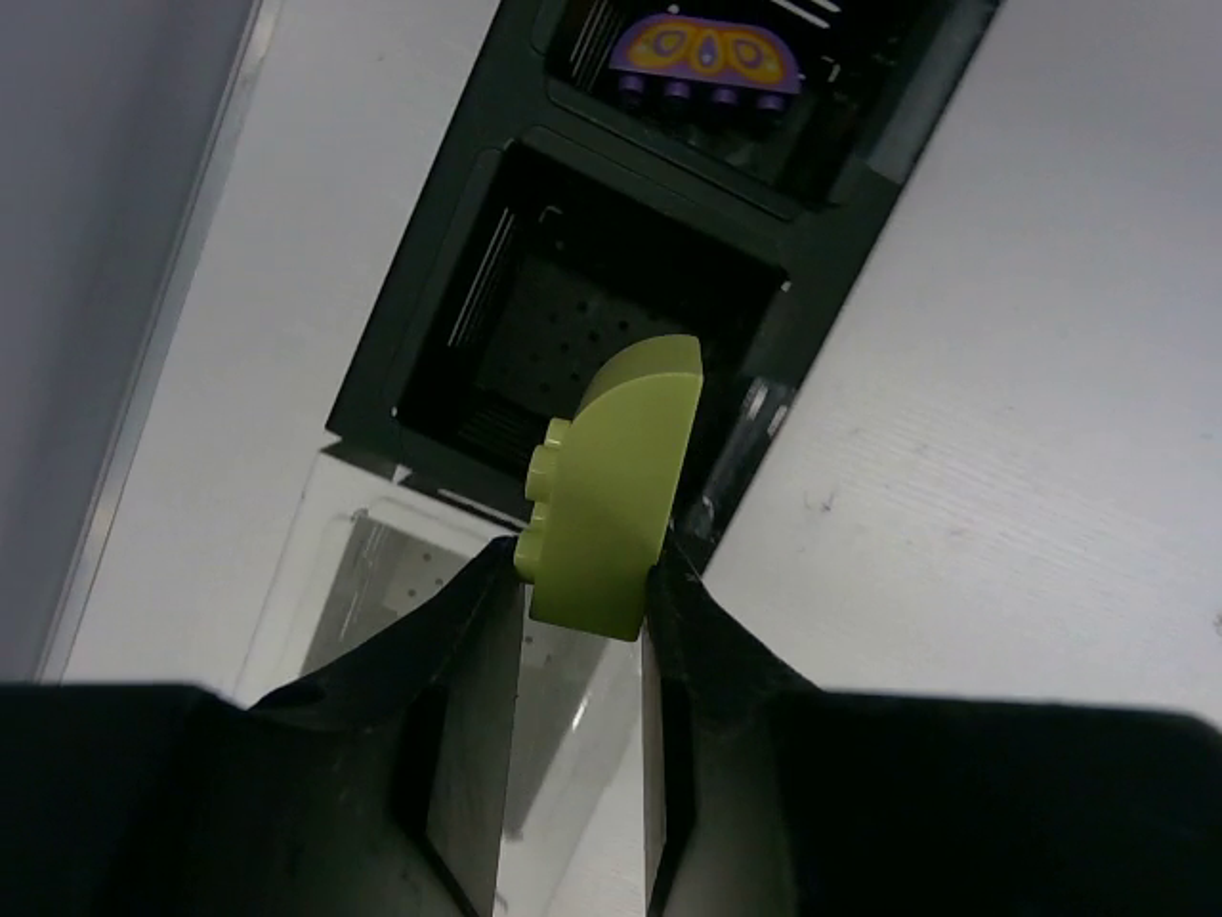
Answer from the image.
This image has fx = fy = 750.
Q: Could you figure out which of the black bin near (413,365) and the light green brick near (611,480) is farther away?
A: black bin
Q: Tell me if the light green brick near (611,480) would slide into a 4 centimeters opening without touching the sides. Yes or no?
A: Yes.
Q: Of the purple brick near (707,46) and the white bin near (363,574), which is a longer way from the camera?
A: purple brick
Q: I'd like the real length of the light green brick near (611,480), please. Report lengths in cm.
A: 5.1
